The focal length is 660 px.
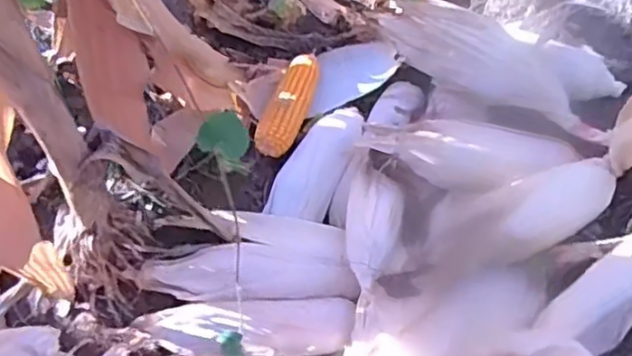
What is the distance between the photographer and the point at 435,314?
638mm

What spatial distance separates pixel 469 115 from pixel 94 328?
46.5 centimetres

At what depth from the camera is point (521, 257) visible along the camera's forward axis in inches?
25.30

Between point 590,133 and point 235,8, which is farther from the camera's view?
point 235,8

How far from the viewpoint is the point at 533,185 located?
65.9 cm

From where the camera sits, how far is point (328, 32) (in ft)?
2.937

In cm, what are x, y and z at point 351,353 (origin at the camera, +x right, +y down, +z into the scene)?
(3.4, 17.1, 64.8)

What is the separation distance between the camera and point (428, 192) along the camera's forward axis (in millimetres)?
717

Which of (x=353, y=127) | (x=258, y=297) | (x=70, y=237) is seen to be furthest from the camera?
(x=353, y=127)

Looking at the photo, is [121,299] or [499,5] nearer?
[121,299]

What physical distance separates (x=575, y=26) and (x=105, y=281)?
61.9 centimetres

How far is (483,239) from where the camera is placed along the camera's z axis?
2.128 ft

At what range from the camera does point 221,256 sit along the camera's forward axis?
0.676 metres

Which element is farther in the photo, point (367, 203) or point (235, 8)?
point (235, 8)

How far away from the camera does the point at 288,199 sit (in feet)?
2.405

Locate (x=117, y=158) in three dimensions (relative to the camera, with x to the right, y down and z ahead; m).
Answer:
(-0.160, -0.016, 0.531)

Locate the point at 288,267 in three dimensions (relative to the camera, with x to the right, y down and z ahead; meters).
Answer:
(-0.028, 0.092, 0.679)

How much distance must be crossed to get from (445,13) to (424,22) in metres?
0.025

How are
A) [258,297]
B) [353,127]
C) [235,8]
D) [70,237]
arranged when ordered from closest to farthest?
[70,237] → [258,297] → [353,127] → [235,8]

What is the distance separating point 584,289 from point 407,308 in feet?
0.543

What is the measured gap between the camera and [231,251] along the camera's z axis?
677 millimetres

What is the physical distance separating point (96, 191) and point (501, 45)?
1.487ft

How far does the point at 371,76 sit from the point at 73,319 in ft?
1.440
